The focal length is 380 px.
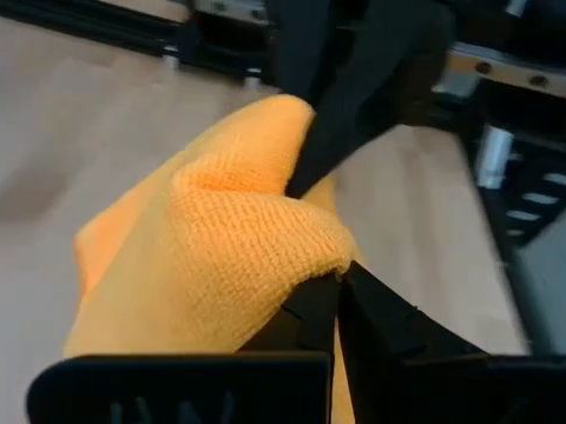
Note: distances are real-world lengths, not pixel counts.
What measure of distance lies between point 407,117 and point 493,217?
1.129 ft

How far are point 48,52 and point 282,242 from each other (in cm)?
51.7

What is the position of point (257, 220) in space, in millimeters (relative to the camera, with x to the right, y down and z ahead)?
(-6, 2, 97)

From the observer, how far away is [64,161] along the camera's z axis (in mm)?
362

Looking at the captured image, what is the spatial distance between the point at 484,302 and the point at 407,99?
275 millimetres

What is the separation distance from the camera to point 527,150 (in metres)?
0.56

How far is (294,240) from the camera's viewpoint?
0.09 metres

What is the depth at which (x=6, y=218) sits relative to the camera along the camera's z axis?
1.016 ft

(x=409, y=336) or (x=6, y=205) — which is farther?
(x=6, y=205)

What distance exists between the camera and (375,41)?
134mm

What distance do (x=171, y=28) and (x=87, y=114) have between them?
0.21m

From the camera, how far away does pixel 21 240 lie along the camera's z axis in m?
0.30

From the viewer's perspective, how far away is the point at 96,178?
35.7cm

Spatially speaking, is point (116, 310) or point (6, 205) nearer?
point (116, 310)

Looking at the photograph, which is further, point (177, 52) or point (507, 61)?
point (177, 52)

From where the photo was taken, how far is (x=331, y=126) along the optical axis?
0.437ft

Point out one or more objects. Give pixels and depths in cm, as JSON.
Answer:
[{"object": "orange towel", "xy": [316, 262], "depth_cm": 9.2}]

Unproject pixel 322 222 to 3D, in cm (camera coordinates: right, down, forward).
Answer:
(1.1, 0.3, 10.3)
